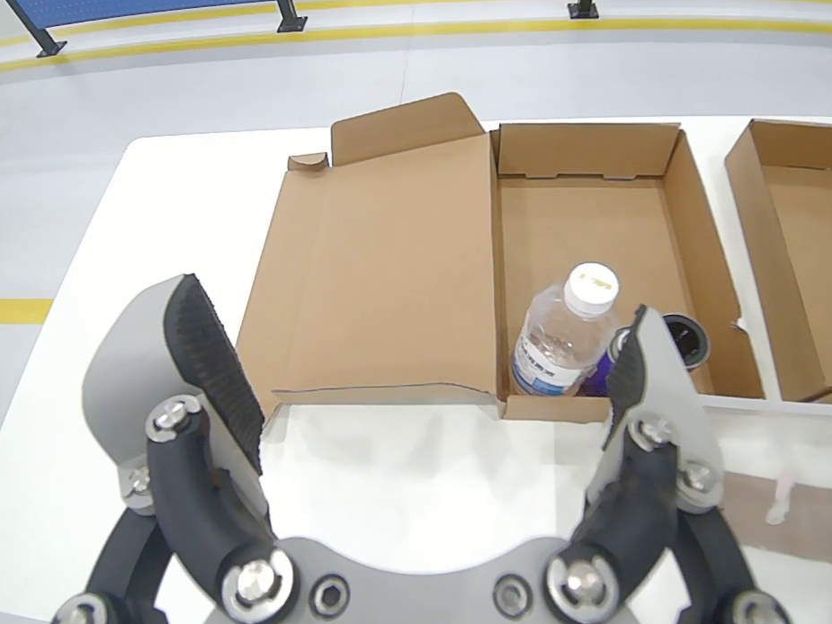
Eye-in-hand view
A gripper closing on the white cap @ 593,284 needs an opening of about 1.2 inches.
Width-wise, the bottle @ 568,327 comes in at 2.3 inches.
